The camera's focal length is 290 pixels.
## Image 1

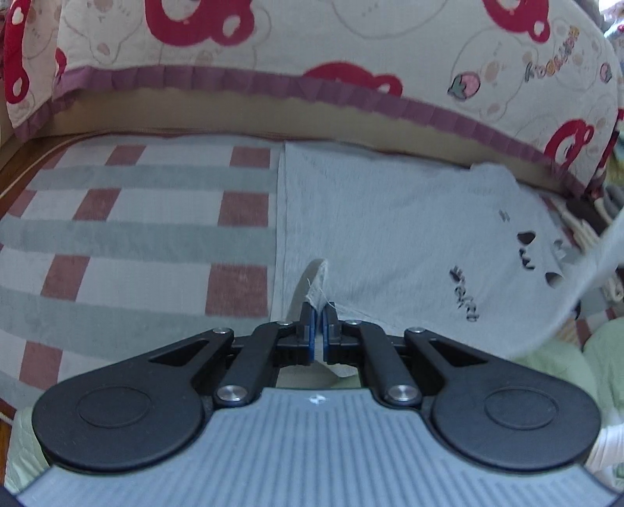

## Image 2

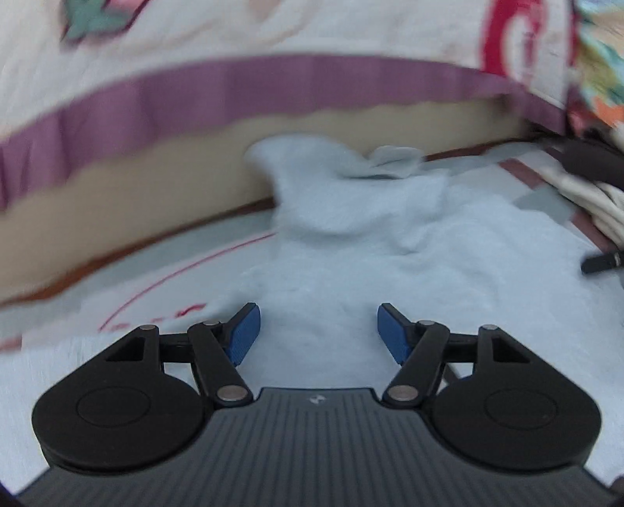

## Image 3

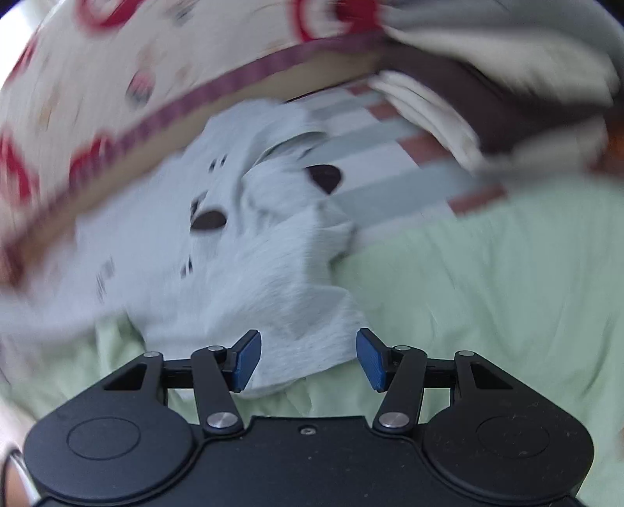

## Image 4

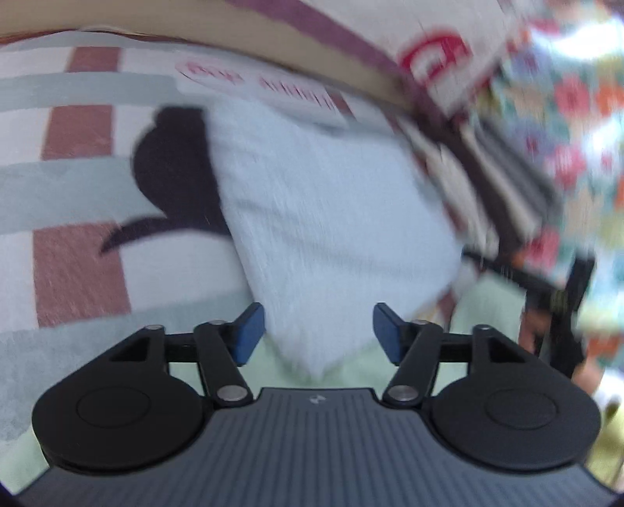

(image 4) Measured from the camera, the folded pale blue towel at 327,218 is 31cm away.
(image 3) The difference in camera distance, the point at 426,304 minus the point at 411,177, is -9cm.
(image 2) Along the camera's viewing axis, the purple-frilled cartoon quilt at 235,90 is 20cm out.
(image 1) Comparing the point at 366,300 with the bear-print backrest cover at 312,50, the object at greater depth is the bear-print backrest cover at 312,50.
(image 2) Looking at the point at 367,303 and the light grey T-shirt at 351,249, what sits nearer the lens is the point at 367,303.
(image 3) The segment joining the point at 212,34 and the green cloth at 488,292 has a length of 60cm.
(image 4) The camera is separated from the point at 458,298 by 41cm.
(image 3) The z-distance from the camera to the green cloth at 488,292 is 19cm.
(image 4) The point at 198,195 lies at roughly 23cm from the camera.
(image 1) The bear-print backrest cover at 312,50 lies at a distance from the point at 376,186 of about 27cm.
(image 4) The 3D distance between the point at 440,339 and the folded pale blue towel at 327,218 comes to 23cm.
